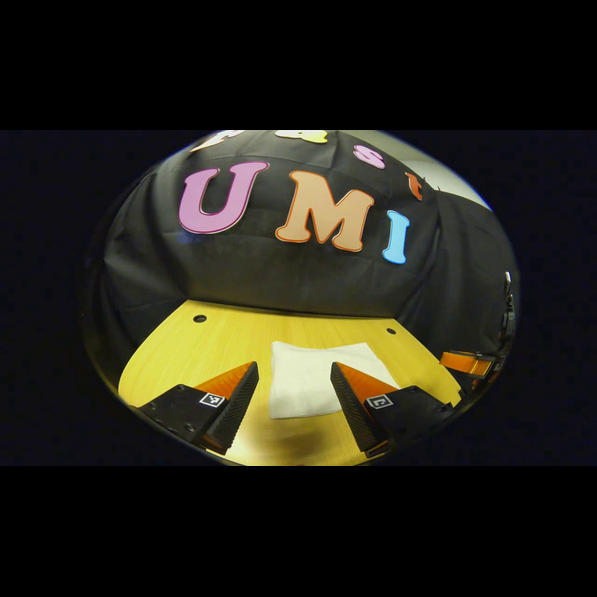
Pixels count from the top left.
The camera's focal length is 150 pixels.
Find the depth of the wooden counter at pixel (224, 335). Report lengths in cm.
Around 42.8 cm.
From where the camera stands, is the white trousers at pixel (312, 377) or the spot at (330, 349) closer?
The white trousers at pixel (312, 377).
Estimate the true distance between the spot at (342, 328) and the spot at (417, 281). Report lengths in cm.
Around 49.7 cm.
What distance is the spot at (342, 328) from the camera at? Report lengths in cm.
Around 59.2 cm.
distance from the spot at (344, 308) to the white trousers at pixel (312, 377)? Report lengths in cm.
Around 37.2 cm.
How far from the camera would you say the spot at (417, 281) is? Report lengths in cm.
Around 59.1 cm.
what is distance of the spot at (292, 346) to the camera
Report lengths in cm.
Around 43.6 cm.
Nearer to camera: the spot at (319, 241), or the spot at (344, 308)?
The spot at (319, 241).
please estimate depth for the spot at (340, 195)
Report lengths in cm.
Around 34.7 cm.
